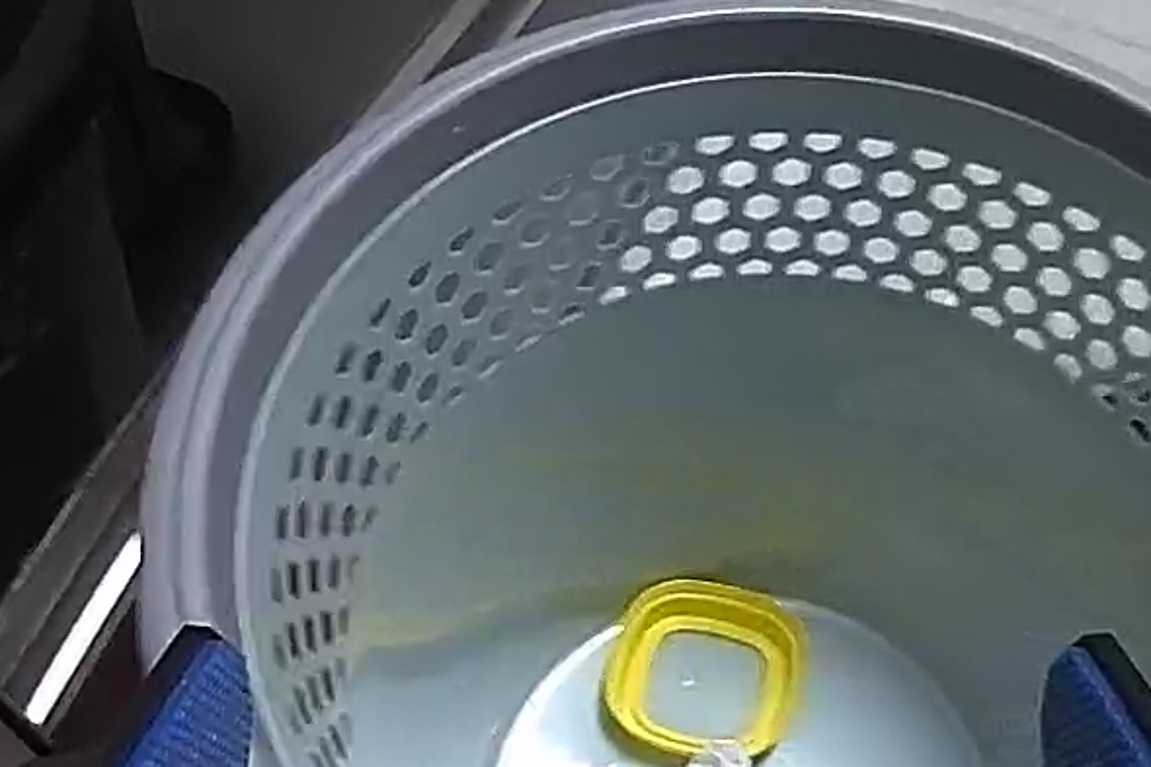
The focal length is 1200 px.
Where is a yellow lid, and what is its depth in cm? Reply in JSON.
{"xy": [664, 611], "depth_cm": 45.6}
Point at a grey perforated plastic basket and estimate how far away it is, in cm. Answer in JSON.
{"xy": [859, 313], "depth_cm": 35.4}
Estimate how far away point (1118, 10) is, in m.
1.121
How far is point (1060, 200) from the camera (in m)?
0.301
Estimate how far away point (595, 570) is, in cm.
42.7
